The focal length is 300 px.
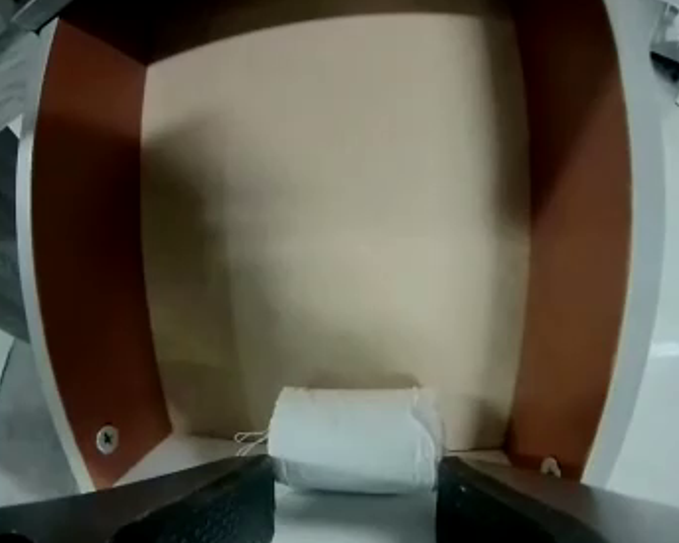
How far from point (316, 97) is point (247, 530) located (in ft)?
0.54

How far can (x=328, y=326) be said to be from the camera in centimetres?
13.5

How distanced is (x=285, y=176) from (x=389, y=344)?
88 mm

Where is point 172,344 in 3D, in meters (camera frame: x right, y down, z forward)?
(-0.080, 0.033, 0.130)

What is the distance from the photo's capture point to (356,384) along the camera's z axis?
132mm

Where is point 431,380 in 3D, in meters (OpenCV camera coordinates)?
(0.043, 0.050, 0.127)

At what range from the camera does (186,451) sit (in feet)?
0.40

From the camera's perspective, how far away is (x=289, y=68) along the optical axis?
4.91 inches

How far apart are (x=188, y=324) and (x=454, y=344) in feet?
0.40

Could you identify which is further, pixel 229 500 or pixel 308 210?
pixel 308 210

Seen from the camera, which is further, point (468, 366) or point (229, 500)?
point (468, 366)

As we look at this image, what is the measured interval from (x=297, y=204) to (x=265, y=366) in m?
0.07

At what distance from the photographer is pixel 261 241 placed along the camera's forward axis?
13.4cm

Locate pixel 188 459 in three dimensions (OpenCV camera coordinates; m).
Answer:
(-0.073, 0.086, 0.116)

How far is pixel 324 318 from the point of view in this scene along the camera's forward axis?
0.443ft

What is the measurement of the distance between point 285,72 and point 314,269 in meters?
0.09

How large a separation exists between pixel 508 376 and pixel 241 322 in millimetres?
127

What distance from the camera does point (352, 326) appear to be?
131 millimetres

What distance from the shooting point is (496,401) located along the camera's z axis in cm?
12.3

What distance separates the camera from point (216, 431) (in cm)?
12.8
